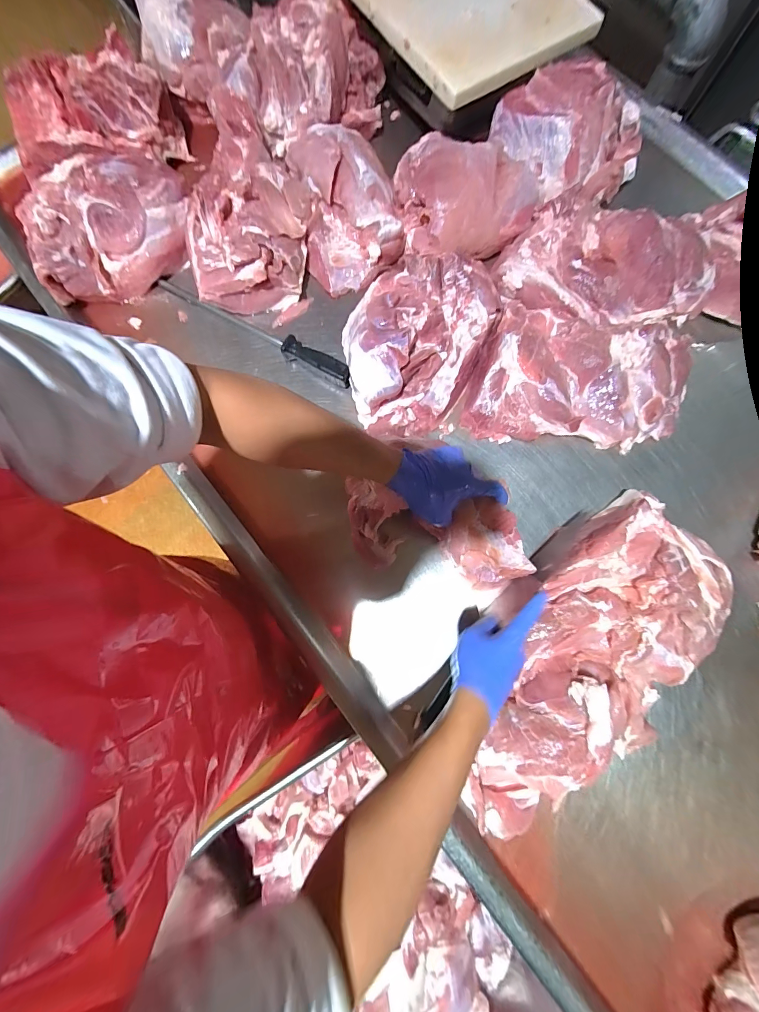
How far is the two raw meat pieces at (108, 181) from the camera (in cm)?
61.9
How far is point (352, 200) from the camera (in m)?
0.562
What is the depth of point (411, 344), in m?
0.529
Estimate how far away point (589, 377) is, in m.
0.521
